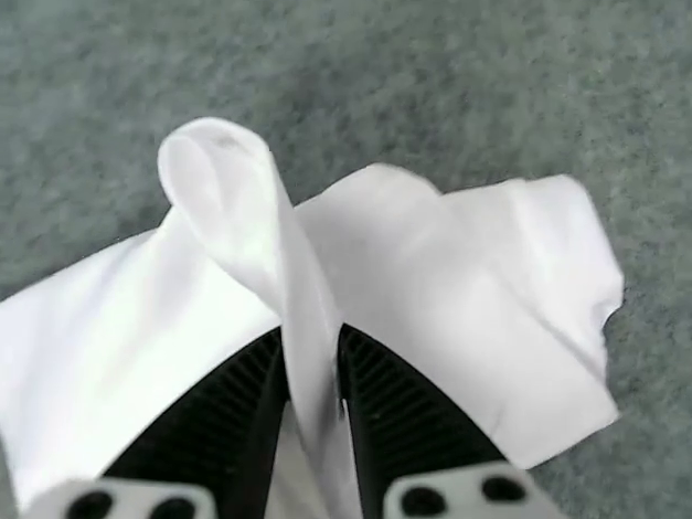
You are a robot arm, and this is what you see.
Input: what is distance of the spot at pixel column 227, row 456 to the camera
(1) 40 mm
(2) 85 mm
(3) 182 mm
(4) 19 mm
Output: 2
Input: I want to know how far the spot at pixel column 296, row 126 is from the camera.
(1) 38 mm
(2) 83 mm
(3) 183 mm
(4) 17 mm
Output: 3
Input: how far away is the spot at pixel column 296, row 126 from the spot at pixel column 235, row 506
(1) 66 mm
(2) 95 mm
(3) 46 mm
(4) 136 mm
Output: 4
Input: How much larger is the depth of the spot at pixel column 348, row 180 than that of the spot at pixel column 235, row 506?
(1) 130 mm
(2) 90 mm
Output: 2
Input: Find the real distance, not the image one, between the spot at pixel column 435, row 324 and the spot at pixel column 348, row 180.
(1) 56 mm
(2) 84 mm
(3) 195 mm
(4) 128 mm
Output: 1
